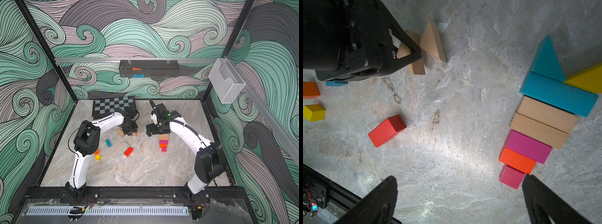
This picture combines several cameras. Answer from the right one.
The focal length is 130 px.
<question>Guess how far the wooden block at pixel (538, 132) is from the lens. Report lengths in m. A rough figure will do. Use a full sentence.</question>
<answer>From where the picture was taken, the wooden block at pixel (538, 132) is about 0.20 m away.</answer>
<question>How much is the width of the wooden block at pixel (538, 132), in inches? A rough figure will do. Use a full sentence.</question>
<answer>For the wooden block at pixel (538, 132), the width is 1 in.</answer>
